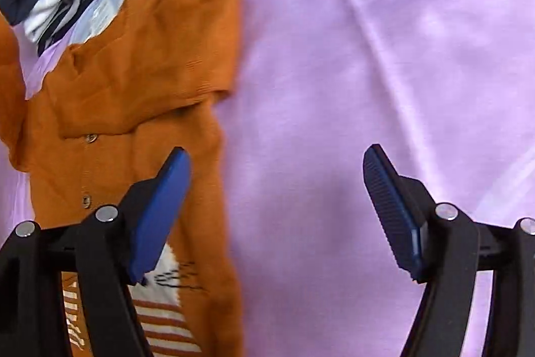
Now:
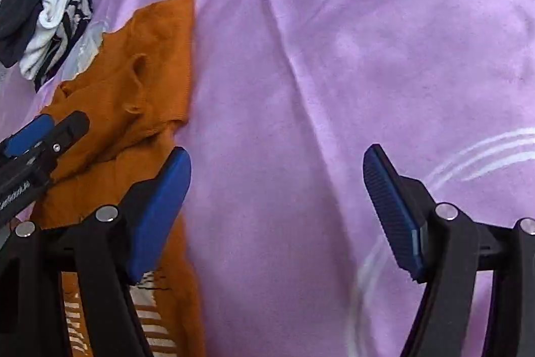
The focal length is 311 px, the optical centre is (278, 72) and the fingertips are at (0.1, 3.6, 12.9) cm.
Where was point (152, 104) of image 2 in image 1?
[190, 71]
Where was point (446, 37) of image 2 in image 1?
[529, 27]
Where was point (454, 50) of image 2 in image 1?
out of view
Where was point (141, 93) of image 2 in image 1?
[174, 59]
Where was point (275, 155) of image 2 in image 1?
[350, 136]
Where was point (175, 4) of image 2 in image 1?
out of view
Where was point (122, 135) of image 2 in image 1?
[146, 105]
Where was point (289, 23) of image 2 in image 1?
out of view
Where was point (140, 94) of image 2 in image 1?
[172, 60]
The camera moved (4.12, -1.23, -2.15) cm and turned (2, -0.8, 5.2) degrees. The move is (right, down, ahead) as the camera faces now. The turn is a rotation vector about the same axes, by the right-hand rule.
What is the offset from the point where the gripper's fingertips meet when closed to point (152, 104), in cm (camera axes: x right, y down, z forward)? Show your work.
Same point in image 1: (190, 71)
Lens distortion: too large to triangulate
Estimated depth ≈ 21.9 cm
Right of the camera ≈ -9.5 cm
Down from the camera ≈ 2.4 cm
Offset = (right, down, depth) − fingertips = (-9.5, 2.4, 21.9) − (0.1, 3.6, 12.9) = (-9.6, -1.2, 9.0) cm
Would closing now pinch that exact spot? no
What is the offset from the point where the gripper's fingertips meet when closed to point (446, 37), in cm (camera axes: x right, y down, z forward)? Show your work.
Same point in image 1: (529, 27)
Lens distortion: too large to triangulate
Estimated depth ≈ 13.9 cm
Right of the camera ≈ 8.4 cm
Down from the camera ≈ -1.7 cm
Offset = (right, down, depth) − fingertips = (8.4, -1.7, 13.9) − (0.1, 3.6, 12.9) = (8.3, -5.3, 1.0) cm
Would closing now pinch that exact spot? no
